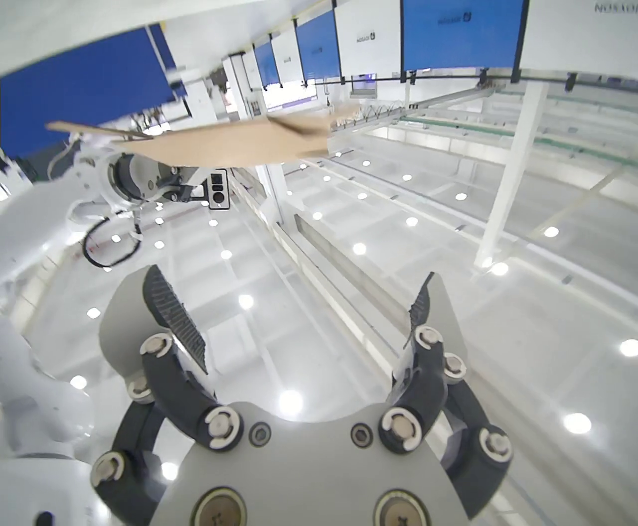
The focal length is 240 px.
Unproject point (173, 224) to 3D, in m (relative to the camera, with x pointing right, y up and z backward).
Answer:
(-4.635, 1.504, -7.904)

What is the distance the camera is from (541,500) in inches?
83.28

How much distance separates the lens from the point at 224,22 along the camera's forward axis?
3071 millimetres

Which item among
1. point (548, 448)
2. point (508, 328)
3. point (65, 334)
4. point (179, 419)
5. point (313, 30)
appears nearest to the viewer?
point (179, 419)

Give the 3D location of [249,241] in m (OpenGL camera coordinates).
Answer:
(-1.785, 0.827, -7.007)

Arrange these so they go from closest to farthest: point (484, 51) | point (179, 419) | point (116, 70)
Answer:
point (179, 419), point (116, 70), point (484, 51)

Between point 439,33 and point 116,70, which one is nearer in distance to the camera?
point 116,70

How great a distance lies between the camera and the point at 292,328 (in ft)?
16.011

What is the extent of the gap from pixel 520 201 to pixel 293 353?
4799 millimetres

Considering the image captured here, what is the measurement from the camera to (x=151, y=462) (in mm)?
65

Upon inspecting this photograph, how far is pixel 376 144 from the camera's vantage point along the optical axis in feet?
22.717

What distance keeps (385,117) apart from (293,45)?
283.3 centimetres

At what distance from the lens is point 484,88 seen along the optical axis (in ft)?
14.546

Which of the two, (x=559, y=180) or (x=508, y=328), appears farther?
(x=559, y=180)

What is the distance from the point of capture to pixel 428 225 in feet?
15.148

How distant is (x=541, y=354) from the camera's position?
281.0 centimetres

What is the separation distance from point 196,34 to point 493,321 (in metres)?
5.879

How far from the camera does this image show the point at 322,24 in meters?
3.352

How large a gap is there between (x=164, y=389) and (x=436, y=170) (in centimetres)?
652.2

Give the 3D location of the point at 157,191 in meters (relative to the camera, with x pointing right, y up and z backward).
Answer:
(-0.195, 0.100, -0.295)

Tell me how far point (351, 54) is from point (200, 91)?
192.17 inches

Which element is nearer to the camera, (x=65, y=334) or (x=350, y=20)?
(x=350, y=20)

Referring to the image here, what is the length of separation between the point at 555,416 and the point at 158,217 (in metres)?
10.444
